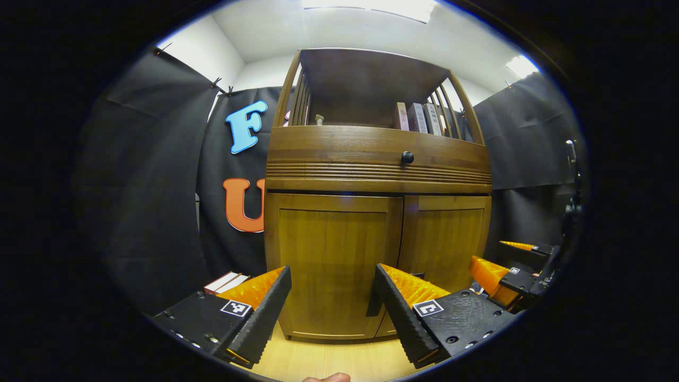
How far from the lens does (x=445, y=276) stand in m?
0.302

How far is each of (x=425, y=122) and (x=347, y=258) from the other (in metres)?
0.604

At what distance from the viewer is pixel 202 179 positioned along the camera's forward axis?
64.0cm

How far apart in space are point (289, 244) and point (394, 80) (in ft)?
2.343

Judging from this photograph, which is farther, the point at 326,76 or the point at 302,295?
the point at 326,76

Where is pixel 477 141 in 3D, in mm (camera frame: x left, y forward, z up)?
(-395, 342, 166)

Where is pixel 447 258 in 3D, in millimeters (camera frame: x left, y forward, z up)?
(-248, 302, -168)

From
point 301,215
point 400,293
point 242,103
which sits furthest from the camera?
point 242,103

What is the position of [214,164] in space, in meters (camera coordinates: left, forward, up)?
(0.615, 0.668, 0.160)

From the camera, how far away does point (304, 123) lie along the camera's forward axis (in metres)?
0.583

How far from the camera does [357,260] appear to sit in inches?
11.96

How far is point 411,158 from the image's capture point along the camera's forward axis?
0.961 ft

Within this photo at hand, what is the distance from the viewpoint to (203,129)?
1.925 feet

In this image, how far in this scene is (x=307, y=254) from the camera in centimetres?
30.0

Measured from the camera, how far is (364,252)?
0.997ft

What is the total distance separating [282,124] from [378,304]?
51.3 centimetres

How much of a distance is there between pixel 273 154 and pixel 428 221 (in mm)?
338

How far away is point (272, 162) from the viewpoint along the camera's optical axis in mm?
296

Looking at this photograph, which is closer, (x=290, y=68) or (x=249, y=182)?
(x=290, y=68)

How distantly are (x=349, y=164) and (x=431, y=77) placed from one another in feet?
1.894

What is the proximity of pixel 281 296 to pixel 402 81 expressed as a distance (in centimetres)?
77.1

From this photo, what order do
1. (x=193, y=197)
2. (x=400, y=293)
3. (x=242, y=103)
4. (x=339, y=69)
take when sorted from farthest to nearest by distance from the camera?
(x=242, y=103)
(x=193, y=197)
(x=339, y=69)
(x=400, y=293)

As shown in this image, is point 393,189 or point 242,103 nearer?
point 393,189
